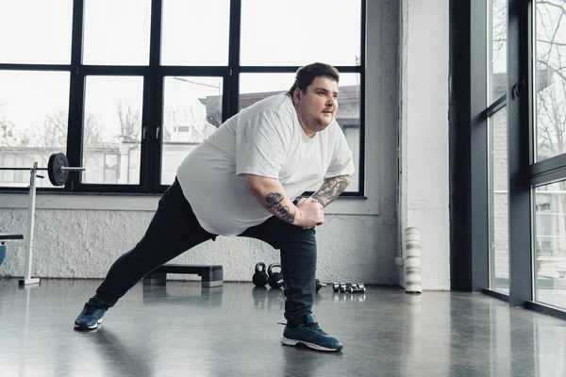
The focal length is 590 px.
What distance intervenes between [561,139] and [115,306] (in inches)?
100

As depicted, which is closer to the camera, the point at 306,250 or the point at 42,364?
the point at 42,364

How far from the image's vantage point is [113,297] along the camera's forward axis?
253 centimetres

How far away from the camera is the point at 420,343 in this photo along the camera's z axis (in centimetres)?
230

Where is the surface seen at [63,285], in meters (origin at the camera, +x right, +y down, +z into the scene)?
(-1.72, 0.76, 4.66)

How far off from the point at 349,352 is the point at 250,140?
2.69ft

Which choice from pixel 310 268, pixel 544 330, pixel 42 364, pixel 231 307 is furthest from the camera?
pixel 231 307

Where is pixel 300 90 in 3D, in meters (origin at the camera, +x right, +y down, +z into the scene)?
(0.06, -0.36, 2.17)

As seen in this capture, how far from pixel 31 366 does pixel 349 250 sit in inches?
144

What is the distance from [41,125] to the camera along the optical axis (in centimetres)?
556

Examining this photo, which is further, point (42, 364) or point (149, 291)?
point (149, 291)

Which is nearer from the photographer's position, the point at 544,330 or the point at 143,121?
the point at 544,330

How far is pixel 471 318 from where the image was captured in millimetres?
3033

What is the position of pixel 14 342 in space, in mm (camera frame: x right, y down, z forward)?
(-980, 563, 2170)

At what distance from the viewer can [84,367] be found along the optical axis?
5.86 ft

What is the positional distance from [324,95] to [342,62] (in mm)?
3430

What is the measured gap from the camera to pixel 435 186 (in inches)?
185

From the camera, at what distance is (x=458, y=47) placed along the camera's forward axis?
4.72m

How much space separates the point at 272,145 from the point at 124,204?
3565mm

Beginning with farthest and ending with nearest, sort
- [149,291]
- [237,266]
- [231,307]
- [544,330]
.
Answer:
[237,266] > [149,291] > [231,307] > [544,330]

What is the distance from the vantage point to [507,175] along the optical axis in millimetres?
3969

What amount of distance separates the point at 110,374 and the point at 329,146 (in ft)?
3.73

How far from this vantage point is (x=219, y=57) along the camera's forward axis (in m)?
5.50
